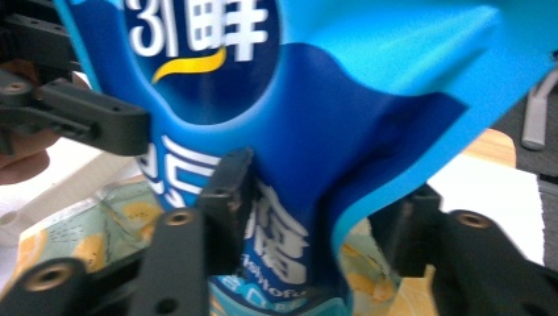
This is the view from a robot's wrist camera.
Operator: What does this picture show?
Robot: A shiny blue packet with white printing is close to the camera near black gripper fingers, with a paler patterned packet behind it.
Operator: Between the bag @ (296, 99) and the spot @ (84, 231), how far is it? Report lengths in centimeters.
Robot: 17.9 centimetres
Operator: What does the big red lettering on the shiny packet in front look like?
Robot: The big lettering is white, not red.
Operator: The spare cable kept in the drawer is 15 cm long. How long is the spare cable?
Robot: 15 cm
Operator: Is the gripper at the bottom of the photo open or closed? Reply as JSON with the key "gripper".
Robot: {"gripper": "open"}
